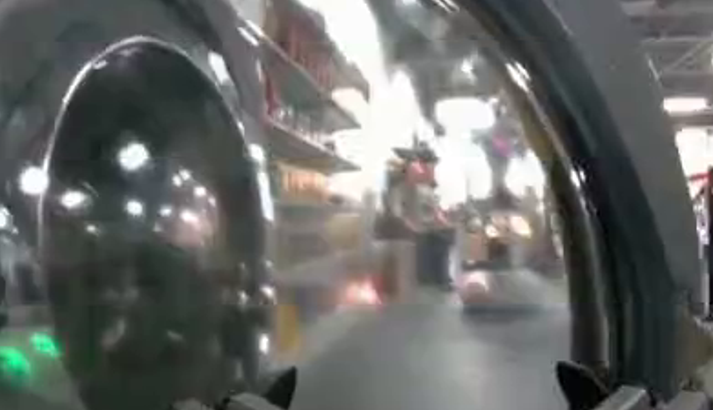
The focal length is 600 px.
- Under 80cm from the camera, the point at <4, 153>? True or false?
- true
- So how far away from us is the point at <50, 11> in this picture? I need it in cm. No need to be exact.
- It's about 46cm away.
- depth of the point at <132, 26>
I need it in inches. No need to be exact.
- 22in or so.
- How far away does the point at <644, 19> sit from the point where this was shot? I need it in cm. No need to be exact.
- The depth is 848cm.
